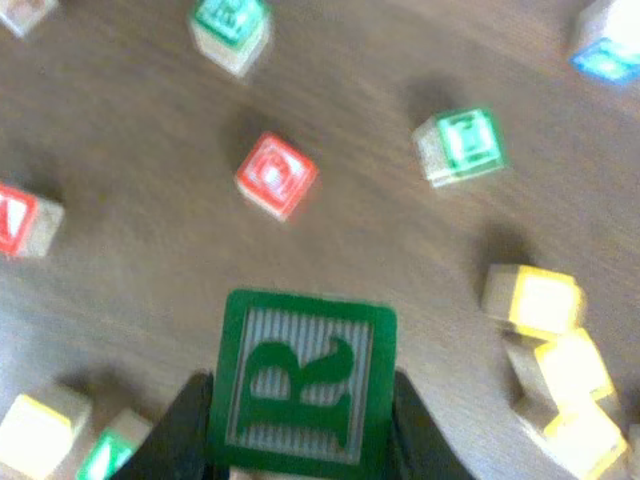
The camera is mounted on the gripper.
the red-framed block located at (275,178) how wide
4 centimeters.
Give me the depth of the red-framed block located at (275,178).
22 centimeters.
